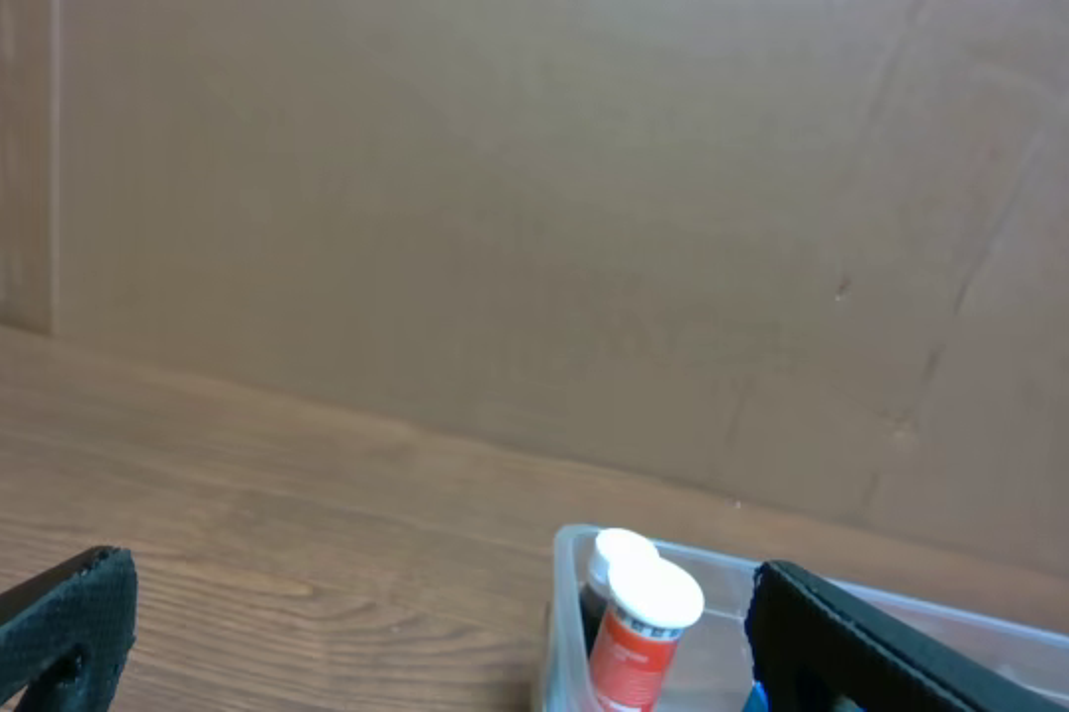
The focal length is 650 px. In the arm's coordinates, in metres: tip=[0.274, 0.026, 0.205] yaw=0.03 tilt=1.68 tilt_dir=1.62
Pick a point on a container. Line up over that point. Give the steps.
Container: at (1026, 653)
Where the gripper would land: below the picture
Gap right in the picture ≈ 0.339 m
Gap up in the picture ≈ 0.184 m
Picture right, in the arm's axes = (cos(yaw), sin(yaw)) = (cos(0.03), sin(0.03)) = (1.000, 0.030)
Picture up, in the arm's axes = (-sin(yaw), cos(yaw)) = (-0.030, 1.000)
Move = gap right × picture right + gap up × picture up = 0.339 × (1.000, 0.030) + 0.184 × (-0.030, 1.000) = (0.333, 0.194) m
Goal = tip + move = (0.274, 0.026) + (0.333, 0.194) = (0.607, 0.220) m
Distance to move = √(0.333² + 0.194²) = 0.385 m
Lined up before the move (within 0.02 m)? 0.385 ≥ 0.02, so no
